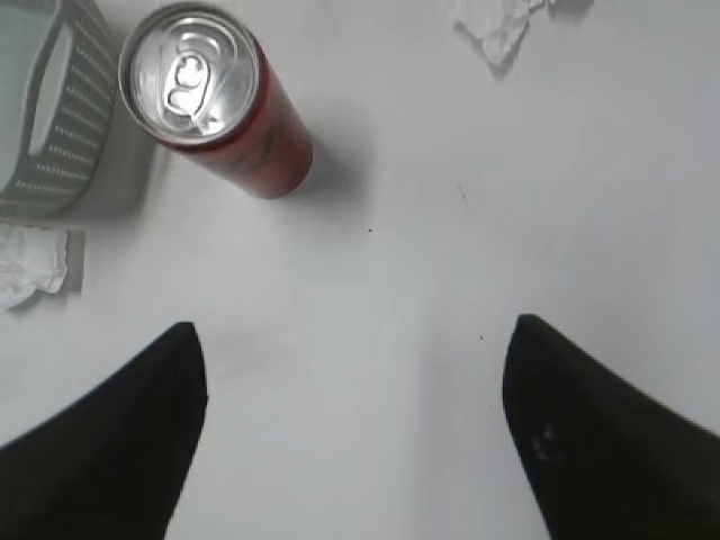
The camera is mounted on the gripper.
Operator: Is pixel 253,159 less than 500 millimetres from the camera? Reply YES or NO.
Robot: YES
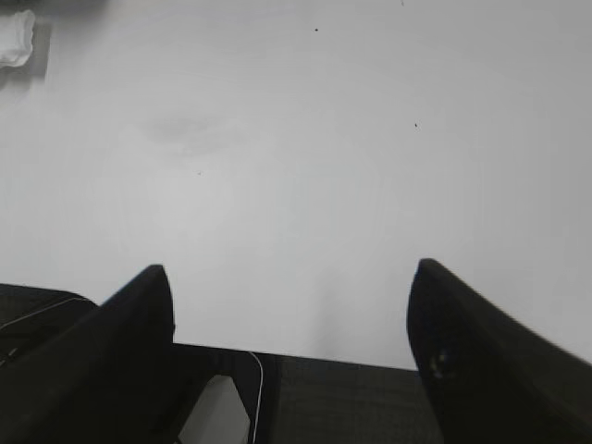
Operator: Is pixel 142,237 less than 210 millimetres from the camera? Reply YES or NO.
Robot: NO
